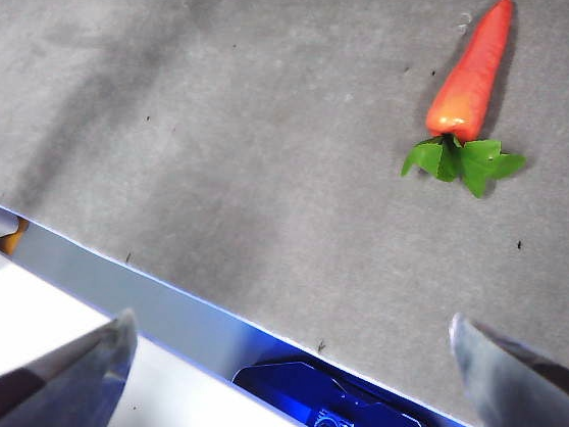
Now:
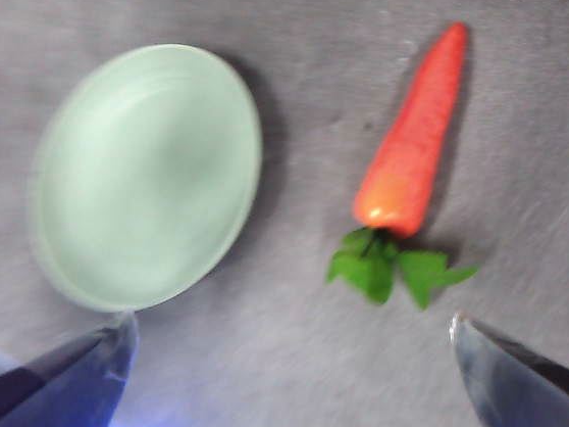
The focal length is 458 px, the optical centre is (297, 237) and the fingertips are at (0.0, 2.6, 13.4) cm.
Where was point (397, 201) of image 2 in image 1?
[461, 111]
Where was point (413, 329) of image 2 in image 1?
[468, 217]
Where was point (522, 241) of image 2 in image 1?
[558, 149]
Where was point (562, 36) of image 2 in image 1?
out of view
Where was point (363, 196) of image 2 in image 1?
[433, 113]
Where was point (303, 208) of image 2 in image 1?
[378, 135]
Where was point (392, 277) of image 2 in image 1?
[454, 171]
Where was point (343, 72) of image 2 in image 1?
[413, 35]
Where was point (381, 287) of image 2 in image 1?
[447, 175]
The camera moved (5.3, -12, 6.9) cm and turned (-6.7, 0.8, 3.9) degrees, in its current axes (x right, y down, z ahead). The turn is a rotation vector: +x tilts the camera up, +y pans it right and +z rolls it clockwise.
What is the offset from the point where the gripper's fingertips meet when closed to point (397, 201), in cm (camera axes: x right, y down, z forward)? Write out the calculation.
Same point in image 1: (461, 111)
Lens distortion: small
Without the rotation = (461, 111) rotated by (6.7, -0.8, -3.9) degrees = (449, 41)
Parallax in y = 41 - 201 = -160 px
Pixels from centre = 41 - 237 = -196 px
Depth = (focal length * move down - pixels from centre * move ahead) / parallax = (458 * (-12) - (-196) * 6.9) / (-160) = (-5496 - (-1352.4)) / (-160) = -4143.6 / (-160) = 25.9 cm
Right of the camera = (x - centre x) * depth / focal length = (397 - 297) * 25.9 / 458 = 5.7 cm
Down from the camera = (y - centre y) * depth / focal length = (201 - 237) * 25.9 / 458 = -2.0 cm
From the fingertips = (right, down, depth) - fingertips = (5.7, -2.0, 25.9) - (0.0, 2.6, 13.4) = (5.7, -4.6, 12.5) cm
Would the fingertips close on that exact spot? no
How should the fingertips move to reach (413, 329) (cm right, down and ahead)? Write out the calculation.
Same point in image 1: (468, 217)
Lens distortion: small
Without the rotation = (468, 217) rotated by (6.7, -0.8, -3.9) degrees = (459, 152)
Parallax in y = 152 - 329 = -177 px
Pixels from centre = 152 - 237 = -85 px
Depth = (focal length * move down - pixels from centre * move ahead) / parallax = (458 * (-12) - (-85) * 6.9) / (-177) = (-5496 - (-586.5)) / (-177) = -4909.5 / (-177) = 27.7 cm
Right of the camera = (x - centre x) * depth / focal length = (413 - 297) * 27.7 / 458 = 7.0 cm
Down from the camera = (y - centre y) * depth / focal length = (329 - 237) * 27.7 / 458 = 5.6 cm
From the fingertips = (right, down, depth) - fingertips = (7.0, 5.6, 27.7) - (0.0, 2.6, 13.4) = (7.0, 3.0, 14.3) cm
Would the fingertips close on that exact spot? no
